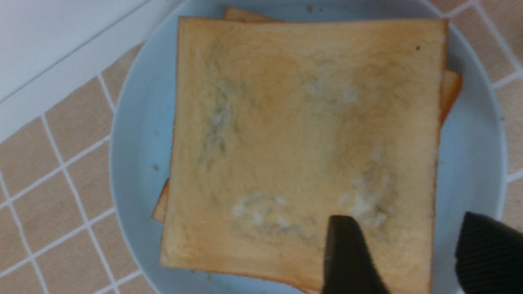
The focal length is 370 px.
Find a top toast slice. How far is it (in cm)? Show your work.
Pixel: (302, 135)
Edge pixels: (173, 129), (436, 164)
Apparent size = sqrt((436 - 173)^2 + (164 - 129)^2) = 265 px
Physical size: about 11.3 cm
Distance = focal length * physical size / apparent size = 370 * 11.3 / 265 = 15.8 cm
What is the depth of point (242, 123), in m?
0.164
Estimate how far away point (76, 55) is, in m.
0.228
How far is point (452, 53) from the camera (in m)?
0.158
